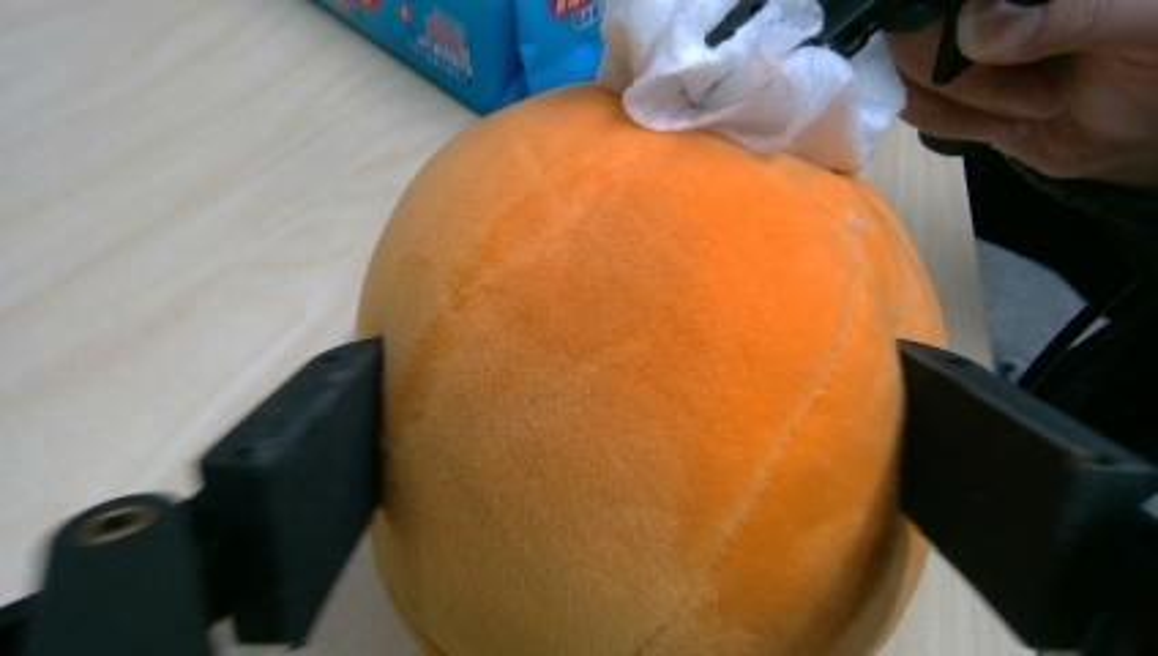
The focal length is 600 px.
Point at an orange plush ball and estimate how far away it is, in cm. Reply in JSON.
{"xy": [645, 293], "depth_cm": 7.3}
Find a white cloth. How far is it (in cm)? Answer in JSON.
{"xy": [809, 102], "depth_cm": 9.7}
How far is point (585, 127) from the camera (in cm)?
8.6
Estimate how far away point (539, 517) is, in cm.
7.0
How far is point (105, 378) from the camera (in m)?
0.148
